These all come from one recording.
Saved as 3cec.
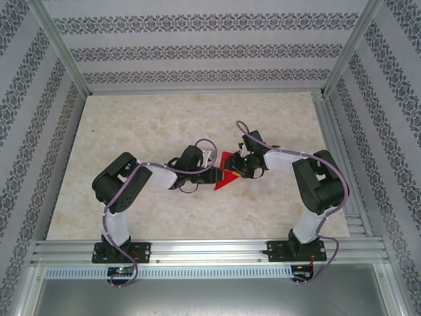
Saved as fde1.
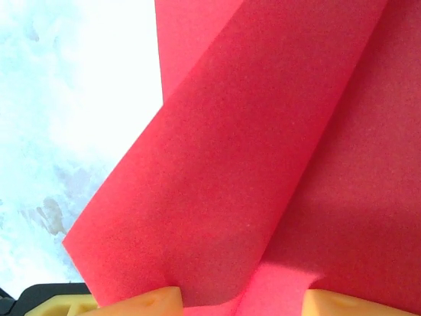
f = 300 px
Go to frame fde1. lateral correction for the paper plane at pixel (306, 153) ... right
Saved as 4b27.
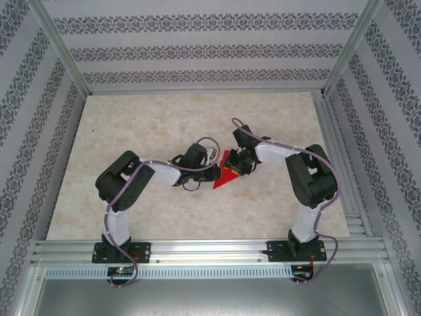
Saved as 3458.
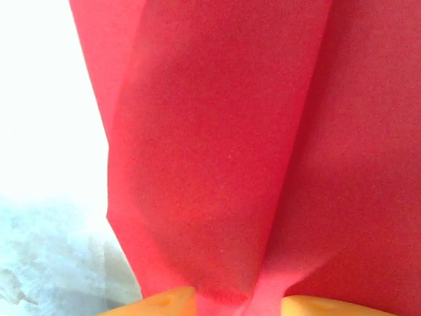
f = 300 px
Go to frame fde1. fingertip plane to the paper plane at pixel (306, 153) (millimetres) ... 6
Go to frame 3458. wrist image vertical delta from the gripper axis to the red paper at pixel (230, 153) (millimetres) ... up: 47
